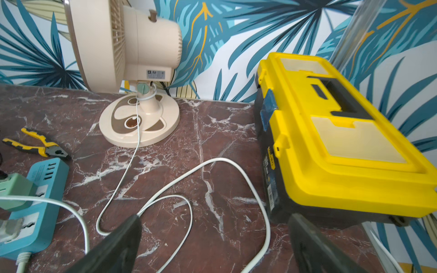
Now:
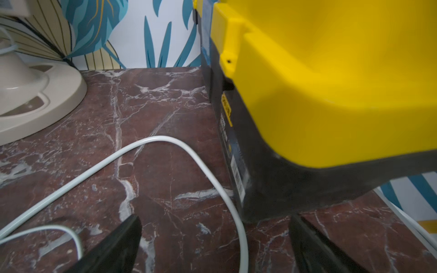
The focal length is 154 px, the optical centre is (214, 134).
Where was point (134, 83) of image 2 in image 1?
[207, 114]
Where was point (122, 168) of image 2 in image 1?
[204, 174]
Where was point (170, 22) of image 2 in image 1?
[236, 73]
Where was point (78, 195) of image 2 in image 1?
[185, 183]
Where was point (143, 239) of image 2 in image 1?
[217, 214]
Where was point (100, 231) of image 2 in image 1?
[197, 204]
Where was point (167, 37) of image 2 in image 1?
[232, 82]
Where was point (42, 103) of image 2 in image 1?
[163, 125]
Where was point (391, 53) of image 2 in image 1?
[323, 181]
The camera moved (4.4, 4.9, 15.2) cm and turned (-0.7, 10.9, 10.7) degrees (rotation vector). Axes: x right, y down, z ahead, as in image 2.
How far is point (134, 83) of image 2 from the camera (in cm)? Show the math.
In image 1: (207, 114)
Lens distortion: small
Corrected for the turn = (207, 114) rotated by (0.7, -10.9, -10.7) degrees = (173, 116)
Disparity in x = 173 - 134 = 39 px
Pixels from centre = 173 - 214 = -41 px
Depth = (focal length · move right - pixels from centre · move ahead) / disparity = (154 · 4.4 - (-41) · 15.2) / 39 = (677.6 - (-623.2)) / 39 = 1300.8 / 39 = 33.4 cm
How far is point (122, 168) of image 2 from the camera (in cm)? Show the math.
In image 1: (204, 174)
Lens distortion: small
Corrected for the turn = (204, 174) rotated by (0.7, -10.9, -10.7) degrees = (182, 177)
Disparity in x = 182 - 122 = 60 px
Pixels from centre = 182 - 214 = -32 px
Depth = (focal length · move right - pixels from centre · move ahead) / disparity = (154 · 4.4 - (-32) · 15.2) / 60 = (677.6 - (-486.4)) / 60 = 1164 / 60 = 19.4 cm
